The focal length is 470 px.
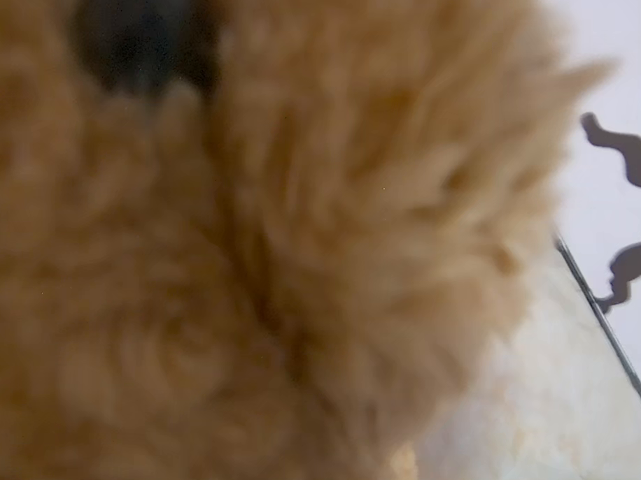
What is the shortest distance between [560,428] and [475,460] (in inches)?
4.62

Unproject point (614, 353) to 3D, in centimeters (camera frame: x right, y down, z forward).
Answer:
(23.6, 9.1, 44.7)

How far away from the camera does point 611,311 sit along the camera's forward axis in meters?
0.437

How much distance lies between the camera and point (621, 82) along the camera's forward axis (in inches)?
11.45

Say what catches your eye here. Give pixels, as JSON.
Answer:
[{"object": "bear", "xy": [50, 309]}]

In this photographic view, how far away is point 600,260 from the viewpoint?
0.395 meters

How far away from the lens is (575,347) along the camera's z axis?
14.84 inches

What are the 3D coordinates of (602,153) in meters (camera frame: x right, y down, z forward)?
(0.161, -0.046, 0.326)

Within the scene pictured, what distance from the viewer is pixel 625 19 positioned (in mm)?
266

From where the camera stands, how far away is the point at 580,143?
0.325 metres

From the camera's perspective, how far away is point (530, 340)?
323 millimetres

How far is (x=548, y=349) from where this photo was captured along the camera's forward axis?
0.342 meters
